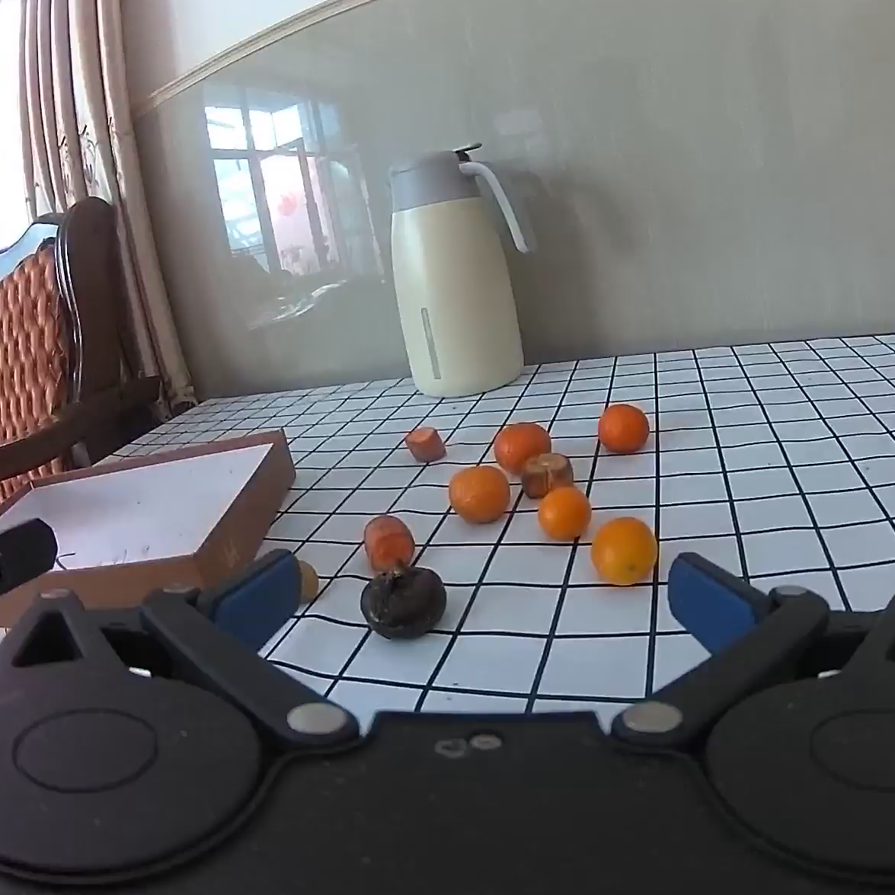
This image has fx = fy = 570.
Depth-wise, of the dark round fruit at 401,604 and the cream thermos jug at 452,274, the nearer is the dark round fruit.
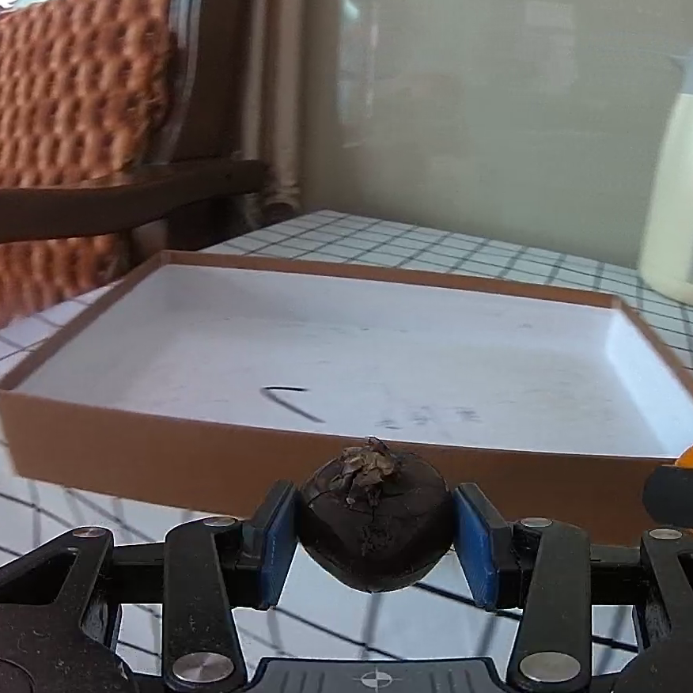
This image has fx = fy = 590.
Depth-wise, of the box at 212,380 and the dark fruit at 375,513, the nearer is the dark fruit.
